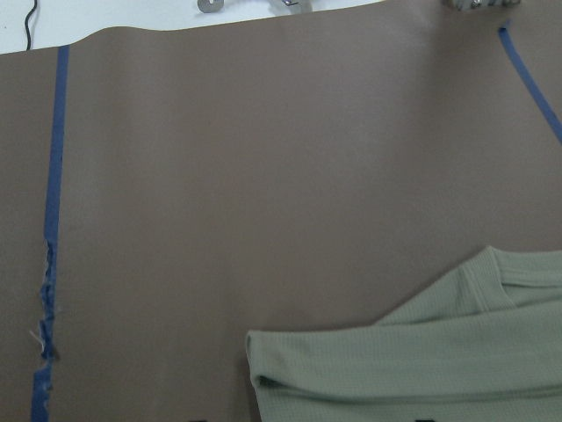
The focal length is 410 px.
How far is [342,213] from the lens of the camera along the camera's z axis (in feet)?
0.967

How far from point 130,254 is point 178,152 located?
0.289 feet

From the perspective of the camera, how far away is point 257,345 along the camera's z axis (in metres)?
0.251

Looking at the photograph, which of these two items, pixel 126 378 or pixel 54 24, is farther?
pixel 54 24

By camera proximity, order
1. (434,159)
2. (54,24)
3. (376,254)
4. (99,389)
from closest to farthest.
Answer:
(99,389), (376,254), (434,159), (54,24)

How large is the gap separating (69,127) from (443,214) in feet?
0.979

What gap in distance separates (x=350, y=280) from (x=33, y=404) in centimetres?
20.6

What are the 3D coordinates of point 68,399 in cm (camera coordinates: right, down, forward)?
(-12.5, 11.0, 23.9)

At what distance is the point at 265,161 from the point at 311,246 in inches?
3.10

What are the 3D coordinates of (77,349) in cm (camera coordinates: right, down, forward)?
(-12.6, 8.4, 25.2)

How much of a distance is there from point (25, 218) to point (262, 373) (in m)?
0.202

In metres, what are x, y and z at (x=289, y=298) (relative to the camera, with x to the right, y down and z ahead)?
(0.005, 0.055, 0.266)

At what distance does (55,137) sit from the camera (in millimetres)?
326

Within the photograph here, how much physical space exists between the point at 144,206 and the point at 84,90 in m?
0.131

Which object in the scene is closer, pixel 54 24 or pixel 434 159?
pixel 434 159

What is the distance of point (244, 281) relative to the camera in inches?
10.69

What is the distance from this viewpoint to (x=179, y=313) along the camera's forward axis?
26.2 centimetres

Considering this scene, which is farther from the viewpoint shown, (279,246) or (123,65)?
(123,65)

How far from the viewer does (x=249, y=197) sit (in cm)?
30.1

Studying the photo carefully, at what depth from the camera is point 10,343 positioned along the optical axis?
0.833 ft

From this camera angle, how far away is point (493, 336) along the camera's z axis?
25.4 centimetres

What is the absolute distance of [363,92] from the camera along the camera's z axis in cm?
34.7

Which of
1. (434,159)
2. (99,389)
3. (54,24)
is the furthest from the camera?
(54,24)
